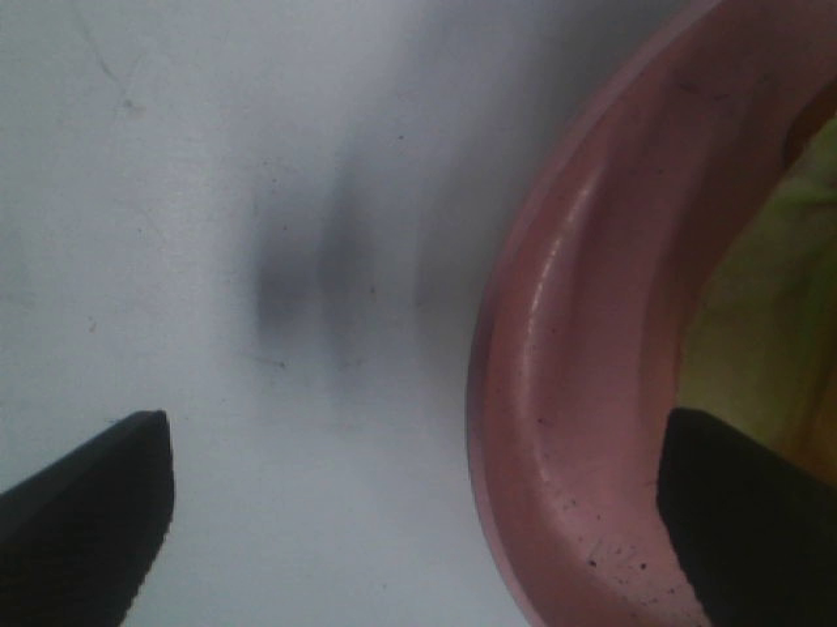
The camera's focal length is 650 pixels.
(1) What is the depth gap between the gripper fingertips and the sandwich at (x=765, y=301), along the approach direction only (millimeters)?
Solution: 26mm in the pointing direction.
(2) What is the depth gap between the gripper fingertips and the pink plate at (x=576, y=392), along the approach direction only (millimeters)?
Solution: 41mm in the pointing direction.
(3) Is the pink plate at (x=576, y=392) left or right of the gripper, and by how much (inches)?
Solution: About 1.6in right.
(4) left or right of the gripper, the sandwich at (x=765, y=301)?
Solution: The sandwich at (x=765, y=301)? right.
